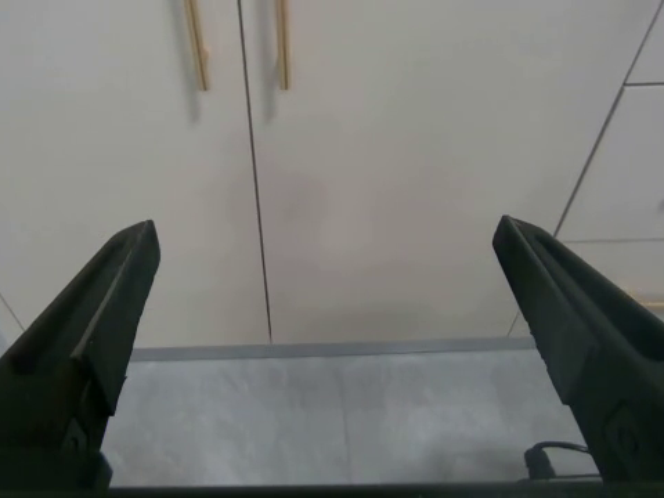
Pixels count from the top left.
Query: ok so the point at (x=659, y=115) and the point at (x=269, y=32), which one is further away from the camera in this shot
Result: point at (x=659, y=115)
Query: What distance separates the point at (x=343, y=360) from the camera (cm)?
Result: 86.6
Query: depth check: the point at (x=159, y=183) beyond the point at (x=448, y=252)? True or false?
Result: False
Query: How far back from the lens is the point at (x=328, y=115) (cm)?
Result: 49.4
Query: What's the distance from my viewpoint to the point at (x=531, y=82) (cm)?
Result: 49.3
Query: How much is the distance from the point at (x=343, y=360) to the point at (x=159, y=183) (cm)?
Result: 50.1
